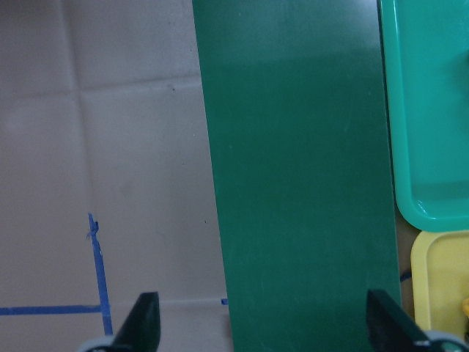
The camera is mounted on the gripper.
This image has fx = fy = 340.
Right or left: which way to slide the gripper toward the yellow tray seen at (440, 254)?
right
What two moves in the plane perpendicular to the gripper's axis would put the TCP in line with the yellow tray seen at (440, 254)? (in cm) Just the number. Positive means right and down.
[19.8, 4.0]
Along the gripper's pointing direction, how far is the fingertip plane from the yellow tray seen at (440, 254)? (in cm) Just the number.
18.4
